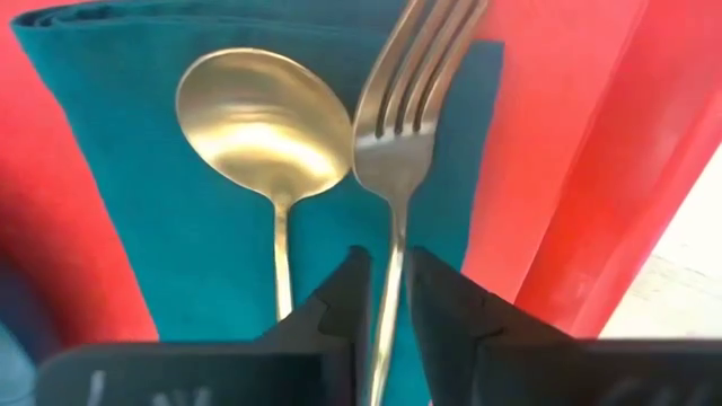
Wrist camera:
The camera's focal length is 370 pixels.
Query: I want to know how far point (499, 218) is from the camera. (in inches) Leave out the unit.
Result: 5
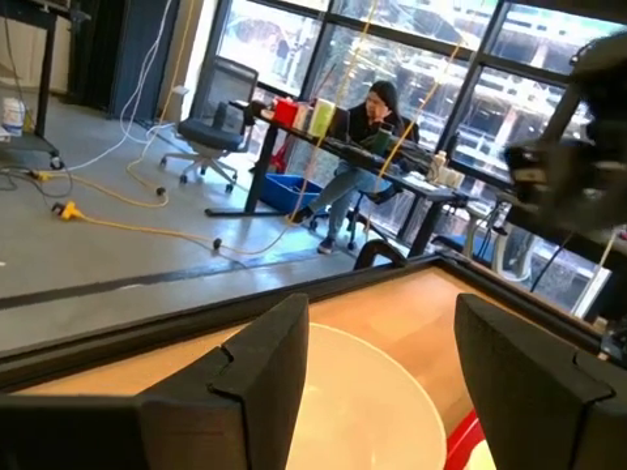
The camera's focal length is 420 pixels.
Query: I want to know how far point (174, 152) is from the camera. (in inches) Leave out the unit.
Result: 160
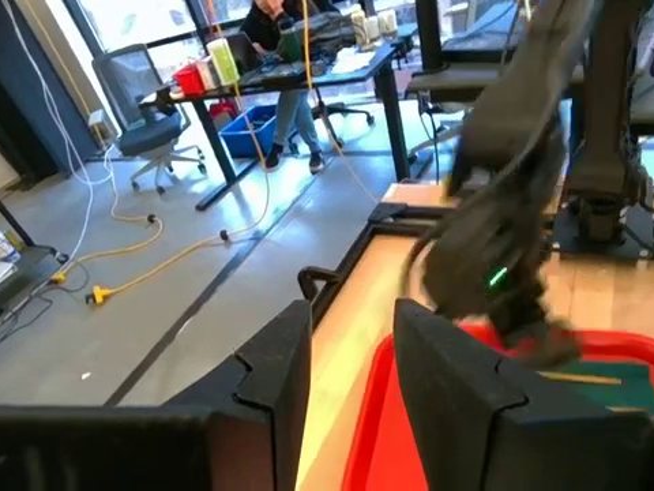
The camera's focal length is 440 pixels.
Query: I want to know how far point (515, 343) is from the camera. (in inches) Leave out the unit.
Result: 16
